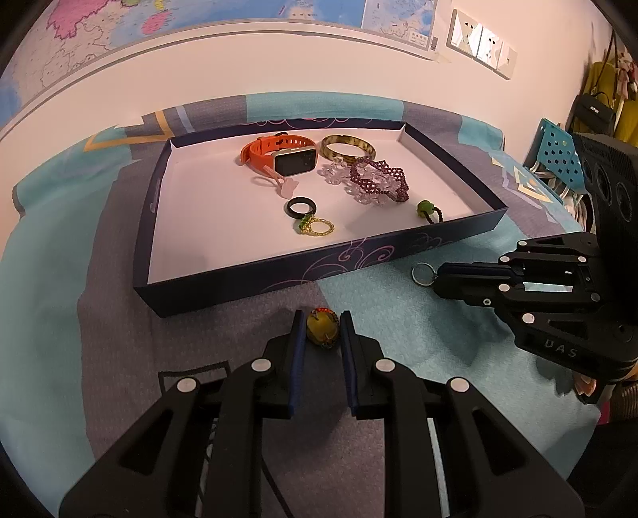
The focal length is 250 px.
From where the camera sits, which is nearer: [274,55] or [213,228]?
[213,228]

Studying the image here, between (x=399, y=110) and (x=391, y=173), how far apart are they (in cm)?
21.4

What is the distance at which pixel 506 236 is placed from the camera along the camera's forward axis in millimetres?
207

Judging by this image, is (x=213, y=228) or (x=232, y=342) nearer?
(x=232, y=342)

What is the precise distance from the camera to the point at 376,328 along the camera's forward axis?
13.3 cm

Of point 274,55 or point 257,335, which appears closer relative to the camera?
point 257,335

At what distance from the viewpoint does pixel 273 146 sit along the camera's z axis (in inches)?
9.30

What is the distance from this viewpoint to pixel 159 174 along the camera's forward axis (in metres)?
0.16

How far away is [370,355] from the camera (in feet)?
0.28

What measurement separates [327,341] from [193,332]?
72 mm

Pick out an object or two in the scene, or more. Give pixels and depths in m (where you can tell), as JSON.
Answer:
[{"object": "orange watch", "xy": [285, 155], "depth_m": 0.195}, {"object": "blue perforated stool", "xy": [558, 155]}, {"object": "purple beaded bracelet", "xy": [379, 179]}, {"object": "yellow bead ring", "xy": [322, 328]}, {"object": "green bead ring", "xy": [426, 209]}, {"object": "bangle", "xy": [348, 140]}]

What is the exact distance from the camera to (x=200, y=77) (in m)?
0.22

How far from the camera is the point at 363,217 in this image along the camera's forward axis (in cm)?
18.9

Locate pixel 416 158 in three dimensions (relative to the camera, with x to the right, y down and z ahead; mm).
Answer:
(122, -126, 280)

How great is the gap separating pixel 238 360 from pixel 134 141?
310mm

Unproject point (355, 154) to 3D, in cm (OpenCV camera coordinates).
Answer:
(3.9, -11.7, 25.8)

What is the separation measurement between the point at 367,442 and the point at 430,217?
0.601ft

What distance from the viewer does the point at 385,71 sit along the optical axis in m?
0.30
